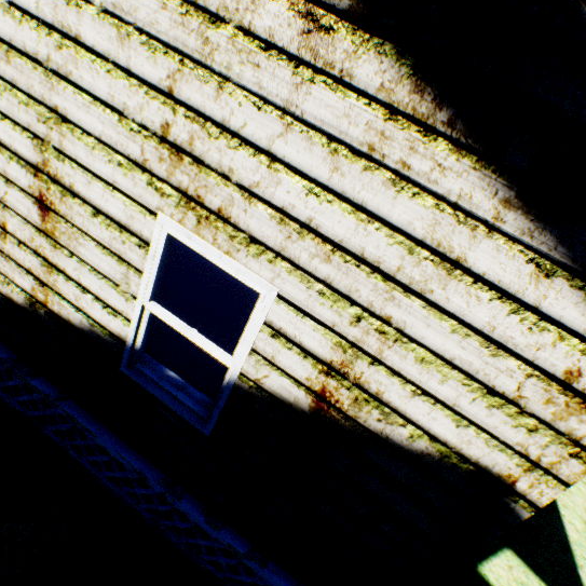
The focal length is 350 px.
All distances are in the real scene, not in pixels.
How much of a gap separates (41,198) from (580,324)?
3865 millimetres

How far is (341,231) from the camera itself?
6.63 ft

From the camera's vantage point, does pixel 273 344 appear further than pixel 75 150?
No

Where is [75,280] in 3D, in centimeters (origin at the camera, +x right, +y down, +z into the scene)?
(-190, -11, 313)

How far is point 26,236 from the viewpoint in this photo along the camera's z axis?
323 centimetres

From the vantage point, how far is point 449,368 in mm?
1977

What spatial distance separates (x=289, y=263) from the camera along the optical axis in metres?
2.22

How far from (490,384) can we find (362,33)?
1.96 metres

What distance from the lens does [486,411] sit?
6.42 feet

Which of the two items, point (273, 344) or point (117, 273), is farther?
point (117, 273)

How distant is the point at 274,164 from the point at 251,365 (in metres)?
1.41

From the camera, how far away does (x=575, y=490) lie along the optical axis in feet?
26.0

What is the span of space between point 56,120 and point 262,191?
1.75m

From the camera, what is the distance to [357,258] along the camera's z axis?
6.64 feet

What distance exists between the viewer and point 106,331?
10.4ft

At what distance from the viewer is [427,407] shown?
210 centimetres

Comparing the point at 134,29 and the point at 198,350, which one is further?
the point at 198,350

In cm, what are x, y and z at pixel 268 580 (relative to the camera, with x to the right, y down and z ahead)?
(-23, 267, 311)

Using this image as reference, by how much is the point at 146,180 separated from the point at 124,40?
814 millimetres

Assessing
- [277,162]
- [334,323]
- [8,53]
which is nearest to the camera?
[277,162]

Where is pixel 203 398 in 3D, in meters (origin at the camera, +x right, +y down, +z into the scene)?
(-0.84, 1.01, 3.28)

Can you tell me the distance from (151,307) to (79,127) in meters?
1.37

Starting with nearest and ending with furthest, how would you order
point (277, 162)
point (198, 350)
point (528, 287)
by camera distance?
point (528, 287) → point (277, 162) → point (198, 350)
